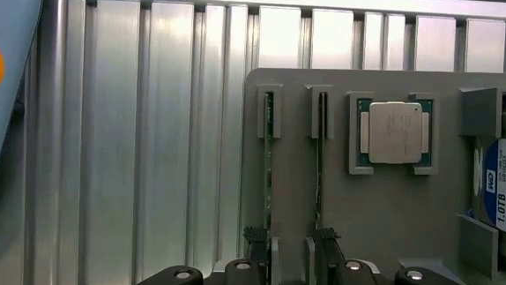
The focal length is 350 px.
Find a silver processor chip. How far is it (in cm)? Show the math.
Location: (396, 121)
Endpoints: (395, 102), (395, 163)
Apparent span = 163 - 102 = 61 px
Actual span: about 4.3 cm
Depth = focal length * actual span / apparent span = 350 * 4.3 / 61 = 24.7 cm
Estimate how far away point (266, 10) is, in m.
0.259
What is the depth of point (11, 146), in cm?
25.0
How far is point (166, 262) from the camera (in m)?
0.258
